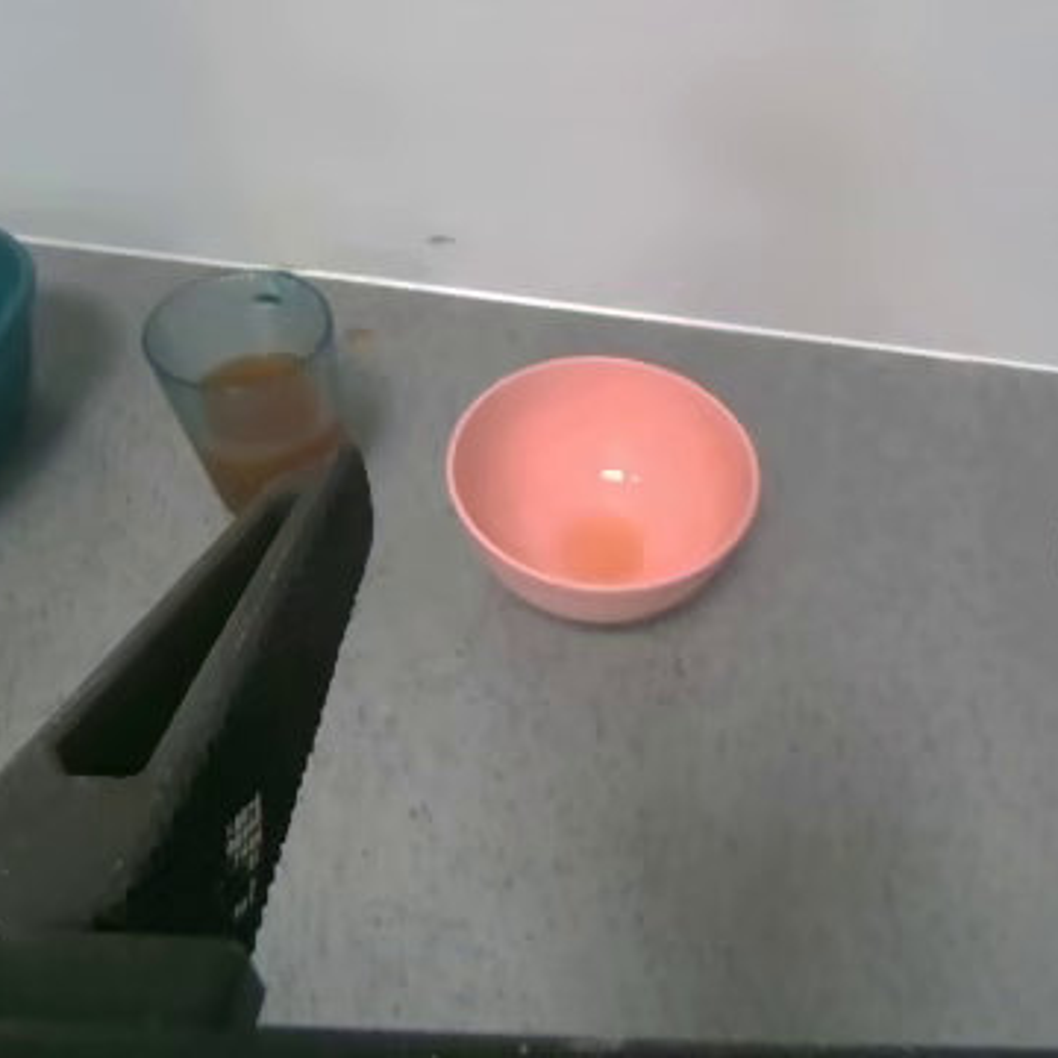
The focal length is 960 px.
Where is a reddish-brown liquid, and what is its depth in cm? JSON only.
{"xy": [274, 430], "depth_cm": 44.5}
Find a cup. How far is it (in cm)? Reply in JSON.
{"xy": [242, 327], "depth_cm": 46.8}
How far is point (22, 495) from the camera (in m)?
0.504
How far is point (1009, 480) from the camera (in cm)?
57.0
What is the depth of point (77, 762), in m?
0.080
